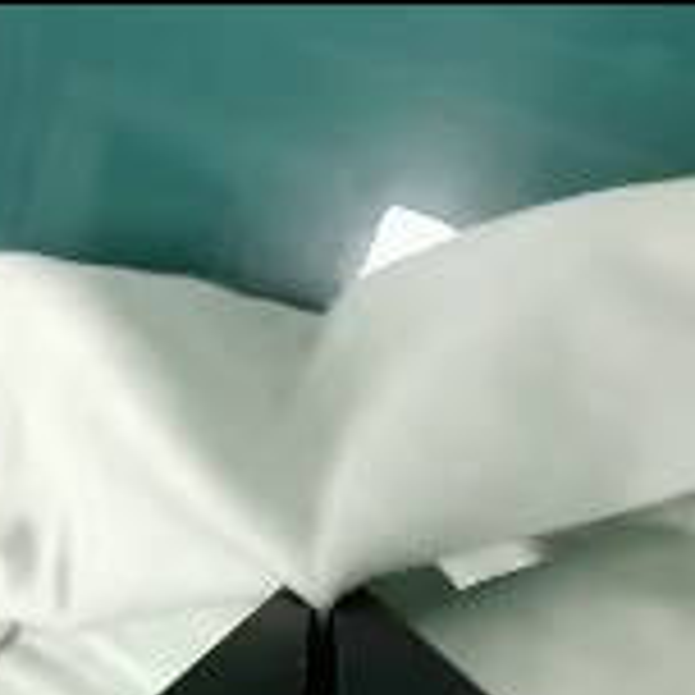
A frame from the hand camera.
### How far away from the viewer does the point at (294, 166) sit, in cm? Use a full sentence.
From where the picture was taken, the point at (294, 166) is about 33.6 cm away.

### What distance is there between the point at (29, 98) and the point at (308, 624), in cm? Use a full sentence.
The 3D distance between the point at (29, 98) and the point at (308, 624) comes to 27.4 cm.

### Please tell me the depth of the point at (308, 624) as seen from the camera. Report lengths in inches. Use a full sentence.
Relative to the camera, the point at (308, 624) sits at a depth of 5.6 in.

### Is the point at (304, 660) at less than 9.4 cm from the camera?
No.

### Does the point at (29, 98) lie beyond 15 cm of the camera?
Yes.

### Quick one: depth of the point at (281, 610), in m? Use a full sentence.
The point at (281, 610) lies at roughly 0.146 m from the camera.

